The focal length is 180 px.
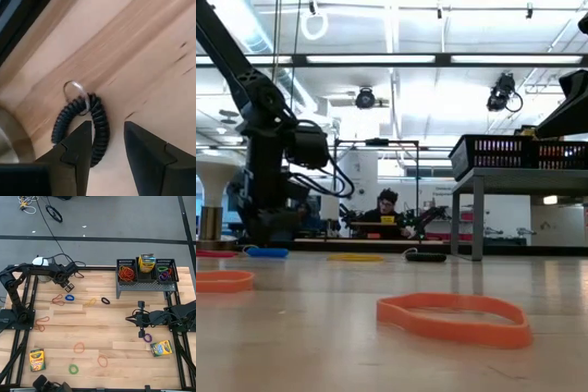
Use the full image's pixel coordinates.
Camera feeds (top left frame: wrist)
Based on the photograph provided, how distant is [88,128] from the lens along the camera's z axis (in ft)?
0.306

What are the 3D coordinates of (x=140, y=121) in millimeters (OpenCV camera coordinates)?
(26, 14, 107)

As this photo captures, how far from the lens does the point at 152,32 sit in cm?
9.8

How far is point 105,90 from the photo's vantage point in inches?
4.42

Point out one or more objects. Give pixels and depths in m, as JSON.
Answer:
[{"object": "black coil", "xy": [103, 116], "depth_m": 0.111}]

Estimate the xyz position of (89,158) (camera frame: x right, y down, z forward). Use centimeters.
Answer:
(-0.4, 3.1, 9.1)

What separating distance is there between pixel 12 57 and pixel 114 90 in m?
0.085

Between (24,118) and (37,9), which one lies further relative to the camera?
(24,118)

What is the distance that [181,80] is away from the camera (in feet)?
0.317

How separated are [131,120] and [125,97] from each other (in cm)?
1.5

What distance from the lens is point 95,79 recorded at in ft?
0.373

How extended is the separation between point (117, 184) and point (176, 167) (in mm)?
74

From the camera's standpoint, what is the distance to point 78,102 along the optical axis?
0.115 m

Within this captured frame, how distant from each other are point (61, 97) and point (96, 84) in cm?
2.8

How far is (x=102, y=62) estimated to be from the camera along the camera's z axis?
4.35 inches

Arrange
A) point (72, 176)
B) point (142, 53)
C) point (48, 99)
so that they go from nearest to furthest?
point (72, 176) → point (142, 53) → point (48, 99)

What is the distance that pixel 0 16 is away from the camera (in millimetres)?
111

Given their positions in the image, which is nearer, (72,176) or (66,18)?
(72,176)
